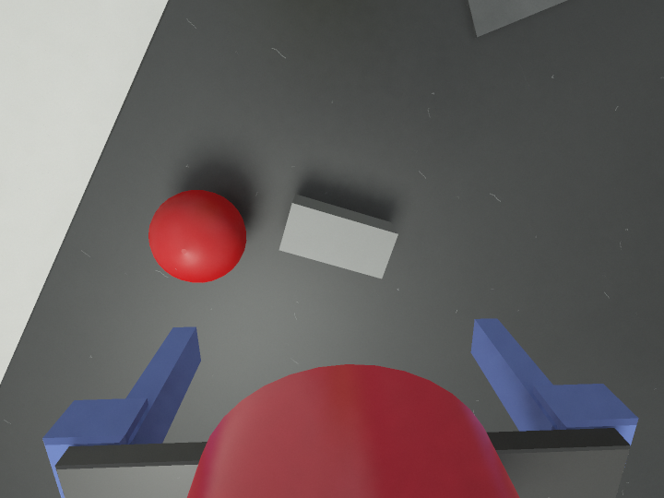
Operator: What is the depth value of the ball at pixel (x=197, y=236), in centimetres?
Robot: roughly 22 cm
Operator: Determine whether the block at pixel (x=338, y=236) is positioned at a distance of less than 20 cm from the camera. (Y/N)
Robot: N
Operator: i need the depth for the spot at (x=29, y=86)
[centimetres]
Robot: roughly 101 cm
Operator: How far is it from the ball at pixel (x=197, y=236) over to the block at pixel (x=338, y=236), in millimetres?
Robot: roughly 83 mm
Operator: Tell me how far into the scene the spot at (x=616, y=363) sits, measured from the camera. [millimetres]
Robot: roughly 317 mm
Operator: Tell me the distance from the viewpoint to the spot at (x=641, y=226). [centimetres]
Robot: roughly 28 cm
